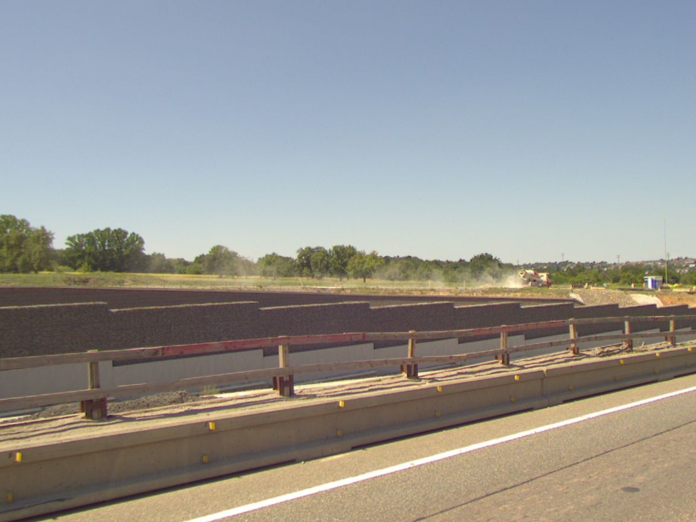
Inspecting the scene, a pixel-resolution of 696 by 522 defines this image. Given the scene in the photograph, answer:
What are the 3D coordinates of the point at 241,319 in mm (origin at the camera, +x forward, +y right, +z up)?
(40404, -6886, -3645)

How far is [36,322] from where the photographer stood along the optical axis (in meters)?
32.3

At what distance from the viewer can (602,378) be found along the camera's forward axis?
9.88 metres

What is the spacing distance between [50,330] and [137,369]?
202 inches

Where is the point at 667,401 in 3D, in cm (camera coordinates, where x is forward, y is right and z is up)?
(876, 435, -185)

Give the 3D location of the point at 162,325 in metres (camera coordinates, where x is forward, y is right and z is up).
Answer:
(36.80, -10.92, -3.66)

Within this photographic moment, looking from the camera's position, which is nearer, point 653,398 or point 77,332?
point 653,398

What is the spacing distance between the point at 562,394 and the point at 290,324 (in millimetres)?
34854

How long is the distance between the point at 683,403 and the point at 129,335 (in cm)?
3192

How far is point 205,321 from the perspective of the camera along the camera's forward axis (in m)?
38.8

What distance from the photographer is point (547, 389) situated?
8817 millimetres

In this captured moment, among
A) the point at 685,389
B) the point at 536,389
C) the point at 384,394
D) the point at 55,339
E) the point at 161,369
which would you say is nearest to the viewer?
the point at 536,389

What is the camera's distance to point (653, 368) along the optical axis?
11.2 metres

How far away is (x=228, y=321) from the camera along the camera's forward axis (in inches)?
1566

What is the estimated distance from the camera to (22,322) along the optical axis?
31.8 m

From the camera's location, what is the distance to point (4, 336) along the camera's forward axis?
31184mm

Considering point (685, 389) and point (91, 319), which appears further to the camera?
point (91, 319)

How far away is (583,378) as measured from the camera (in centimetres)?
951

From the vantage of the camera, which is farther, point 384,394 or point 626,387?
point 384,394

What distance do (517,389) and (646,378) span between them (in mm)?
3710

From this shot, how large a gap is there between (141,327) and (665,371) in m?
30.3

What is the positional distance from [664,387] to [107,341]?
3071 centimetres

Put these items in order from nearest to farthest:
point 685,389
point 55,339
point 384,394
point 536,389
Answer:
point 536,389
point 685,389
point 384,394
point 55,339
